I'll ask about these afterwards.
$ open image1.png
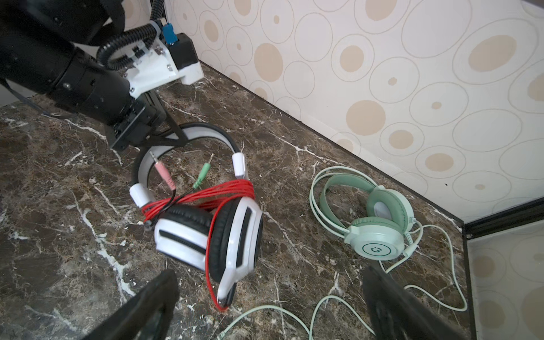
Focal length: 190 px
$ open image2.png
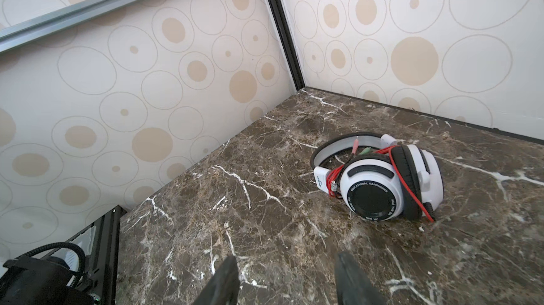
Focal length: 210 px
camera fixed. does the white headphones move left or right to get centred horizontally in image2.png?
left

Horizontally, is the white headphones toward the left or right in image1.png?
left

